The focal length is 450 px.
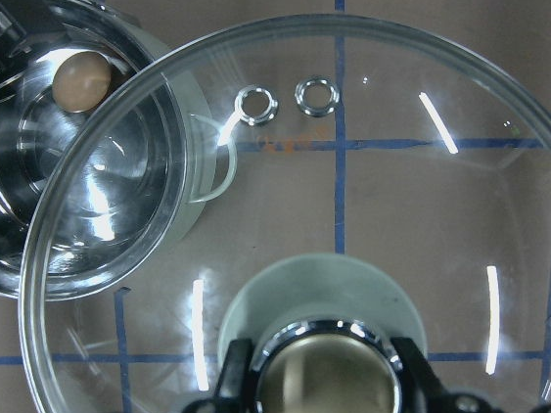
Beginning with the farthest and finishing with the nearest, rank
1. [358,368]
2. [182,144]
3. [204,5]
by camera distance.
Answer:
[204,5]
[182,144]
[358,368]

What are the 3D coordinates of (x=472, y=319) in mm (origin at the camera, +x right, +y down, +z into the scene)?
(217, 125, 494)

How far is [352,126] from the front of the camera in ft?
1.53

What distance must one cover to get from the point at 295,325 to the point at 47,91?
1.303ft

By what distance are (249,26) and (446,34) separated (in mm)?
336

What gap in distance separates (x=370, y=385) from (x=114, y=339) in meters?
0.45

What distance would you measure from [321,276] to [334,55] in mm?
322

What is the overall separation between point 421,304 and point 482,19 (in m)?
0.30

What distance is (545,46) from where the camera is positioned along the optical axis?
0.45m

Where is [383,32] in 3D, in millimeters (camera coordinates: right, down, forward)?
(44, -72, 184)

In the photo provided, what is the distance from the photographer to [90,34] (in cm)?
35.9

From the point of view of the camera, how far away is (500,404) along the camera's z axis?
508 mm

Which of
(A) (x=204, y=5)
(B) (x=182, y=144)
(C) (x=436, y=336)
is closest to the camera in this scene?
(B) (x=182, y=144)

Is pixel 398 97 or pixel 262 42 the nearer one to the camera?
pixel 262 42

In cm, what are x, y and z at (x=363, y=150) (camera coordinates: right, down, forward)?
(9.2, -5.9, 46.9)

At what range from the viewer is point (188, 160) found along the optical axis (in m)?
0.35

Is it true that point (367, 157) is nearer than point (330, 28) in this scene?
No

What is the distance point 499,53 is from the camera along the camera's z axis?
44.8 centimetres

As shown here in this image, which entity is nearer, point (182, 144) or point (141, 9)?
point (182, 144)

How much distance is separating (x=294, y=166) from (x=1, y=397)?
43.2cm

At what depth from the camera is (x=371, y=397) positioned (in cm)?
12.8

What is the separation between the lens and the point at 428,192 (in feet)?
1.55

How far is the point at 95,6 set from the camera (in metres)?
0.34
